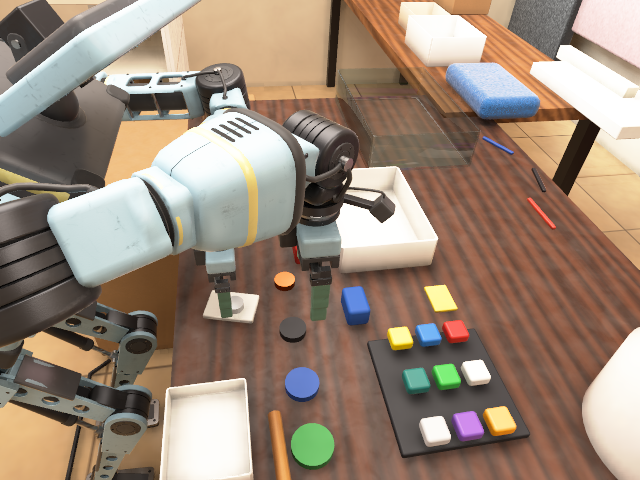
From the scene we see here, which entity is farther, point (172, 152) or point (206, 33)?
point (206, 33)

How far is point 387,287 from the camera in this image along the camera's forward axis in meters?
1.009

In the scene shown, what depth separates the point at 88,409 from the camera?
1051 millimetres

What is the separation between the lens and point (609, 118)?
155.0cm

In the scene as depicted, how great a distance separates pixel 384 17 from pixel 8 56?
82.09 inches

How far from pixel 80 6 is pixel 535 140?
3132 millimetres

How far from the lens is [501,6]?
138.64 inches

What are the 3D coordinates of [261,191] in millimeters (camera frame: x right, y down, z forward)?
(-50, -42, 402)

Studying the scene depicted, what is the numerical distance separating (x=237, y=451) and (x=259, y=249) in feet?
1.541

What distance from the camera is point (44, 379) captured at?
98.1 centimetres

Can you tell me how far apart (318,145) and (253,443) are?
50.4 cm

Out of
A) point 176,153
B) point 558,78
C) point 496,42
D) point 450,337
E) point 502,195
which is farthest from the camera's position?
point 496,42

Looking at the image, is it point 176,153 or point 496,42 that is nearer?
point 176,153

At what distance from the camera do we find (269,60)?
136.92 inches

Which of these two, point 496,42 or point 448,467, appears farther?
point 496,42

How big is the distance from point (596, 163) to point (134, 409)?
3011mm

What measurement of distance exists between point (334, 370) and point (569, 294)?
1.837 ft

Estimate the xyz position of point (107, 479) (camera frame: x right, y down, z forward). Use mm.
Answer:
(-585, 659, 1283)

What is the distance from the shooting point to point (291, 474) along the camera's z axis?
70.6 cm

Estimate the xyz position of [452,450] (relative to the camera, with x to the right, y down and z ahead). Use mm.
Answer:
(212, 337, 746)

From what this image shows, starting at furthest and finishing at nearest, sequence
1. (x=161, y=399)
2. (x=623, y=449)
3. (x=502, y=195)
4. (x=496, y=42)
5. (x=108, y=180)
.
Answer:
(x=496, y=42)
(x=161, y=399)
(x=108, y=180)
(x=502, y=195)
(x=623, y=449)

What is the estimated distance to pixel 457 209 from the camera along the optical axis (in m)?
1.236

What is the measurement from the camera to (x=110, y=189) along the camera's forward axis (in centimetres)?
35.0
